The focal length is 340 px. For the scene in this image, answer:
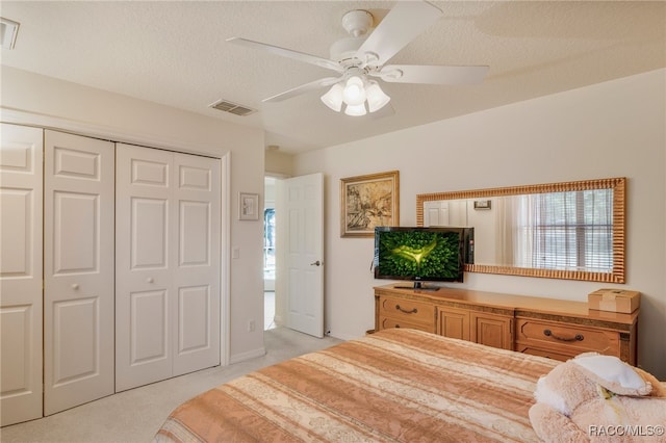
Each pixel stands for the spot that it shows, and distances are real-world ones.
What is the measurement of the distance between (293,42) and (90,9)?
1.01 meters

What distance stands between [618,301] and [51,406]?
3915 mm

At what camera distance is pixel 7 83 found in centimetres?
227

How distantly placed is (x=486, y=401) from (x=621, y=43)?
2.15 meters

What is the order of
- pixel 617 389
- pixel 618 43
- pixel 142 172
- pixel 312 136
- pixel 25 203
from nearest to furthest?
pixel 617 389, pixel 618 43, pixel 25 203, pixel 142 172, pixel 312 136

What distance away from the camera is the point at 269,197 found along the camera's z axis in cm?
754

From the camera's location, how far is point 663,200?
2252 millimetres

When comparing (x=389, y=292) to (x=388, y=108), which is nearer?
(x=388, y=108)

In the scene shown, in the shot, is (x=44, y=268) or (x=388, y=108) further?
(x=44, y=268)

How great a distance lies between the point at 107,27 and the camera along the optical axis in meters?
1.82

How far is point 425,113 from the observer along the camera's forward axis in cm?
313

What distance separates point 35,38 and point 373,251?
10.5 feet

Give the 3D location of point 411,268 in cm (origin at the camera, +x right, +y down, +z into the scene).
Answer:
(75, 45, 322)

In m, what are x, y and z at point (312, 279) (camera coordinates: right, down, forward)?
(-0.26, 0.74, 4.31)

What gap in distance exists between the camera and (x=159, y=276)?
9.82 ft

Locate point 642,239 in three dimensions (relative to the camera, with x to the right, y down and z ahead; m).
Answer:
(2.11, 0.12, 2.31)

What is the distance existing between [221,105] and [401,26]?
6.71 ft

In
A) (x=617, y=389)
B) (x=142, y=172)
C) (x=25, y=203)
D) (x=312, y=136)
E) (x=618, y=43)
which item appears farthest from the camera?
(x=312, y=136)

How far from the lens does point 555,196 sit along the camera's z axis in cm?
267

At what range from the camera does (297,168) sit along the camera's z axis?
4805mm

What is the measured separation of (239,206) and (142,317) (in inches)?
52.0

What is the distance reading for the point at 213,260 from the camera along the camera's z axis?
131 inches
